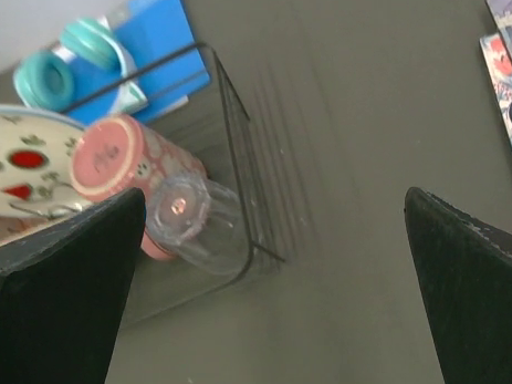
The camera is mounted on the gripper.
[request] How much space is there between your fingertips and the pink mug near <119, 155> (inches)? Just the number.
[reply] 11.0
